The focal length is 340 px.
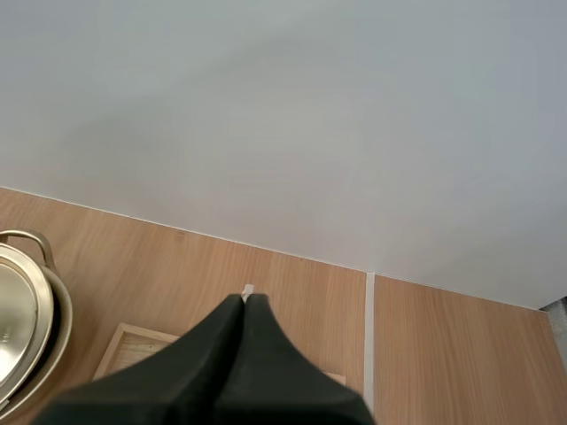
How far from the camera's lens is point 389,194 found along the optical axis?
0.36 meters

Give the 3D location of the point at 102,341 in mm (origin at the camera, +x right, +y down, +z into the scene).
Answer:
(-209, 143, 388)

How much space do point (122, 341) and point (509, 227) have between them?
0.44m

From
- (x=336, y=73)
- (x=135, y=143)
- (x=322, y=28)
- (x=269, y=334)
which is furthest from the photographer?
(x=135, y=143)

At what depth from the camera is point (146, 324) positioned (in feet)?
1.33

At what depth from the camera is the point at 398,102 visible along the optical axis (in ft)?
0.91

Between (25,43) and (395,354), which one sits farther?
(395,354)

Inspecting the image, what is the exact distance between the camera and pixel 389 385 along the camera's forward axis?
407mm

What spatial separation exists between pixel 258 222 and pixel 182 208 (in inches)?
3.99

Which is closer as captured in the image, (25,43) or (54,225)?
(25,43)

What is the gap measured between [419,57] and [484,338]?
0.39m

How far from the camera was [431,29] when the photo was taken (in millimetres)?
229

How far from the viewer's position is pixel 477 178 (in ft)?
1.07

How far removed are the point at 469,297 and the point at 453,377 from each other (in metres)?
0.12

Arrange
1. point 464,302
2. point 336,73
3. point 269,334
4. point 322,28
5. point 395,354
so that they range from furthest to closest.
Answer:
1. point 464,302
2. point 395,354
3. point 336,73
4. point 322,28
5. point 269,334

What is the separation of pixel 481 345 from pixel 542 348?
0.301 ft

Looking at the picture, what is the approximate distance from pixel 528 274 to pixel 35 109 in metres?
0.60

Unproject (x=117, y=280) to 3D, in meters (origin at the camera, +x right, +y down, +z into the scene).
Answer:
(-0.213, 0.081, 0.431)

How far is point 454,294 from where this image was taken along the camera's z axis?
495 millimetres

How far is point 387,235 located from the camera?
421mm

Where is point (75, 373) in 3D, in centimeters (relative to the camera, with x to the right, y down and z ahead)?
(-22.5, 16.9, 36.5)

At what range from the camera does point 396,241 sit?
426mm

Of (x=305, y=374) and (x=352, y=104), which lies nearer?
(x=305, y=374)
